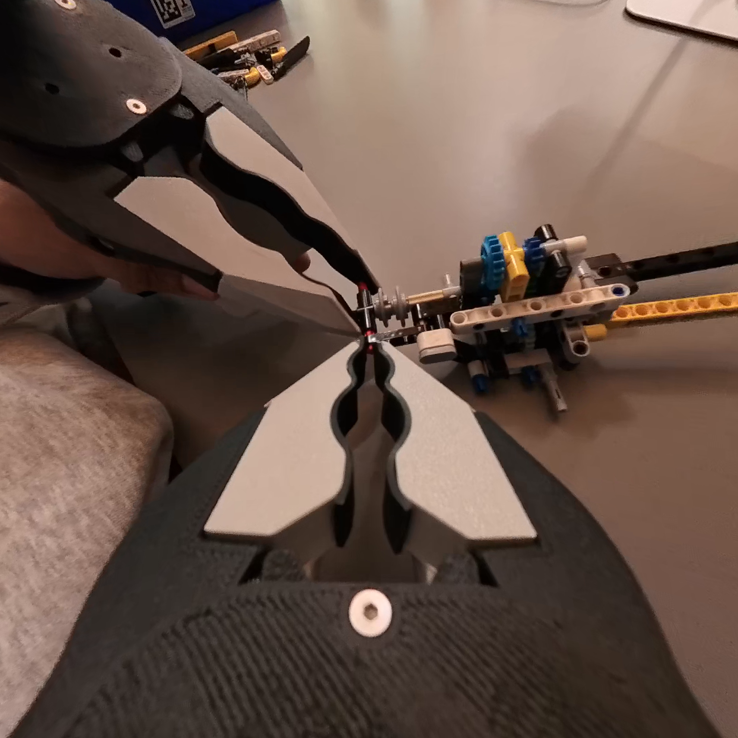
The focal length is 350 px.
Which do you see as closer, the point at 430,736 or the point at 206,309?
the point at 430,736

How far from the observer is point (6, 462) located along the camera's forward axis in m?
0.122

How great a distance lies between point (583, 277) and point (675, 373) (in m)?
0.070

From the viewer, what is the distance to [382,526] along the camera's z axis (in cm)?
15.1

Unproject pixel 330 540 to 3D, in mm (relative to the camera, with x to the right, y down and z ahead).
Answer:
(-8, 36, 73)

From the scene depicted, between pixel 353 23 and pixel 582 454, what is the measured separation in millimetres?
491

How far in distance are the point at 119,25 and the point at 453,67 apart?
294mm

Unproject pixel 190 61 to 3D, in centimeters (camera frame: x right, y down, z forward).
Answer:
(-7.4, -12.7, 14.7)

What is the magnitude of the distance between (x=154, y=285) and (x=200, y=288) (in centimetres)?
3.1

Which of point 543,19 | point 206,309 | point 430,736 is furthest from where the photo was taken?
point 543,19

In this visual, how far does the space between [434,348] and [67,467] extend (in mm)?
144

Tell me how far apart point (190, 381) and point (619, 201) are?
0.286 metres

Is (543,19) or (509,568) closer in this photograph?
(509,568)

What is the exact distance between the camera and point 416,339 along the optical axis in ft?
0.536

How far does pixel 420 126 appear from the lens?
0.285 m

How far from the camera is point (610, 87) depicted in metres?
0.279

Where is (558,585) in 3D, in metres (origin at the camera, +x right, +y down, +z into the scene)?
(0.031, 0.036, 0.056)

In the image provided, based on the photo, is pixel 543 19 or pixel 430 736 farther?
pixel 543 19

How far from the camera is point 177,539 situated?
0.207 ft

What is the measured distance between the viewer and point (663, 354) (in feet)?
0.565

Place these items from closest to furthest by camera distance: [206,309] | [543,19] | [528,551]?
1. [528,551]
2. [206,309]
3. [543,19]

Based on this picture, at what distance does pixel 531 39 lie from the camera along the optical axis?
1.077ft

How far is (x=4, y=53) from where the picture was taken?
110 mm
